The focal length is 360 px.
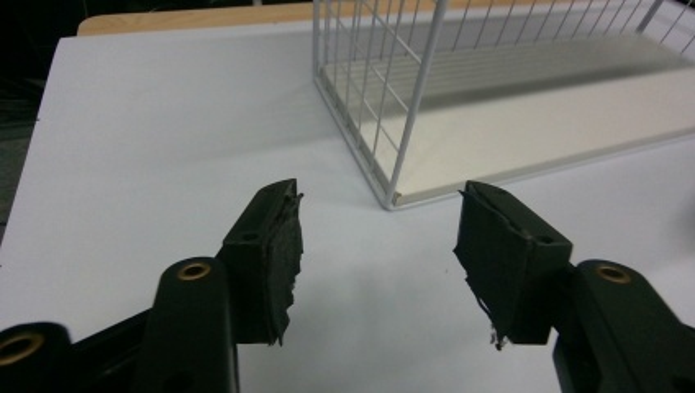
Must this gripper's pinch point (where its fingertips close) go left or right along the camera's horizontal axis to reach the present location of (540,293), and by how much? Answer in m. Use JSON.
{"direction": "right", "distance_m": 0.032}

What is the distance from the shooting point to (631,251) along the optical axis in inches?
8.74

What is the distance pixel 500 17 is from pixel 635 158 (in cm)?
22.9

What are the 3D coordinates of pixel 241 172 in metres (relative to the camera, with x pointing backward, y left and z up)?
(-0.240, 0.071, 0.016)

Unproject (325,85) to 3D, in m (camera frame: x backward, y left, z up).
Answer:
(-0.303, 0.019, 0.095)

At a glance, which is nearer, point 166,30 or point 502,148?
point 502,148

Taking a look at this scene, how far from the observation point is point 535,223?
8.1 cm

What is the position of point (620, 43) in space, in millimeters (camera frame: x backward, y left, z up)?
(-391, -302, 170)

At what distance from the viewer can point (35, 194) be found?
215mm

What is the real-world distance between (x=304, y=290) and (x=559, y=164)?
0.683ft

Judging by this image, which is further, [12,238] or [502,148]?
[502,148]

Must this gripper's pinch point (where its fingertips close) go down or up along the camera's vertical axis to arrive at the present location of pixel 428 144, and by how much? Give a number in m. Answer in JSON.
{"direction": "up", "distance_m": 0.039}

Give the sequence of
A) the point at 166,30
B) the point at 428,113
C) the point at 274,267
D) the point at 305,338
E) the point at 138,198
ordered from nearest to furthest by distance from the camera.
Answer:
the point at 274,267
the point at 305,338
the point at 138,198
the point at 428,113
the point at 166,30

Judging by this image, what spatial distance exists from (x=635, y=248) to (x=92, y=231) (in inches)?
12.95

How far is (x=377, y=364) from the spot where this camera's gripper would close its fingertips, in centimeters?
9.5

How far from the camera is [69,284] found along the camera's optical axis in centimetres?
18.0

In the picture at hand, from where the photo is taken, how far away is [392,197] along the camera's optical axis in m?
0.223

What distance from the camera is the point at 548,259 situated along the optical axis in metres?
0.074

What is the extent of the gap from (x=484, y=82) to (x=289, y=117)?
0.174 m

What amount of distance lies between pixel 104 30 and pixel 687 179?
1.832ft

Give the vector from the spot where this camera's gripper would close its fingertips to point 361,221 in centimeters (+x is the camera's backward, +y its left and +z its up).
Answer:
(-10.8, 0.1, -1.3)

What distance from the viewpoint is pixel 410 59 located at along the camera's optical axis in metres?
0.328

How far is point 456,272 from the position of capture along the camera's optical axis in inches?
7.98

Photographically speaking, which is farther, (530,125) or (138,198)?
(530,125)

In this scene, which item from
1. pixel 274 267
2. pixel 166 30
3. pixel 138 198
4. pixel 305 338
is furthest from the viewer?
pixel 166 30

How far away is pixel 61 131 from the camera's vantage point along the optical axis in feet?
0.826

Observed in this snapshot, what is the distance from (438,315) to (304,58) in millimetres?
265
